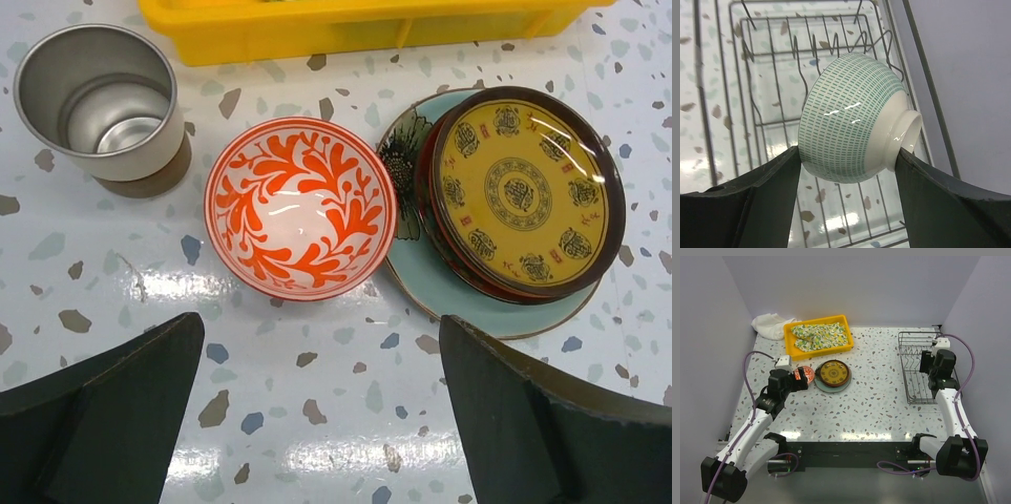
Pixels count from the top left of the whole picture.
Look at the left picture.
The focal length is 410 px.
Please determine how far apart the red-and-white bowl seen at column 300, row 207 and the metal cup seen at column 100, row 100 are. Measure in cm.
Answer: 14.6 centimeters
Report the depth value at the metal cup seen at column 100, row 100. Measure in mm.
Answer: 263 millimeters
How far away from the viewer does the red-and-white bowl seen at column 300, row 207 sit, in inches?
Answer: 11.3 inches
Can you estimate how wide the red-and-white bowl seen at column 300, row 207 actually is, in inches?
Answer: 4.5 inches
